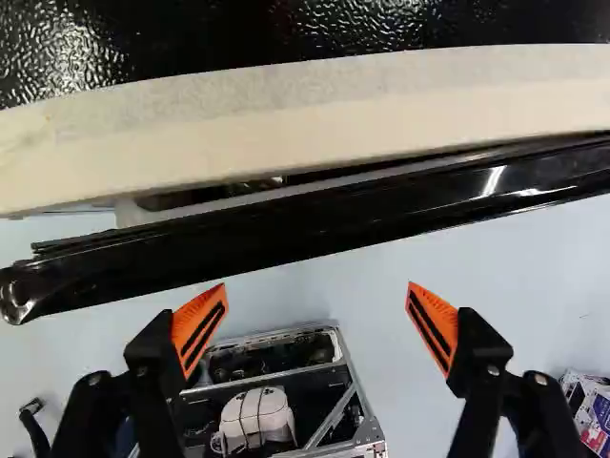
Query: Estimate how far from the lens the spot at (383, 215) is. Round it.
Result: ~5 inches
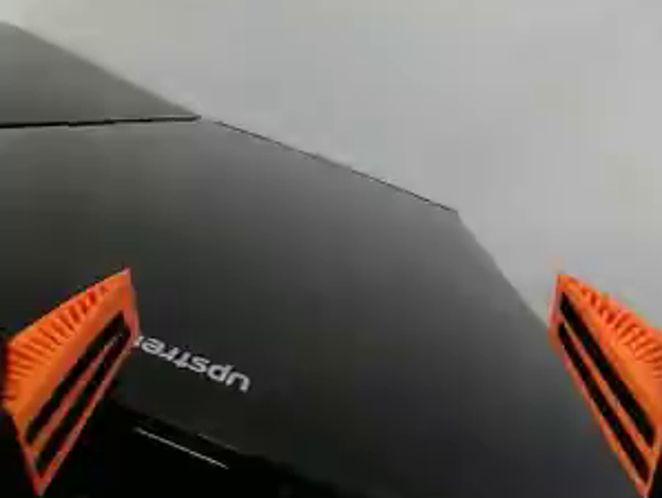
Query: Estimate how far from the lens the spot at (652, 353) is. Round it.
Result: ~5 inches
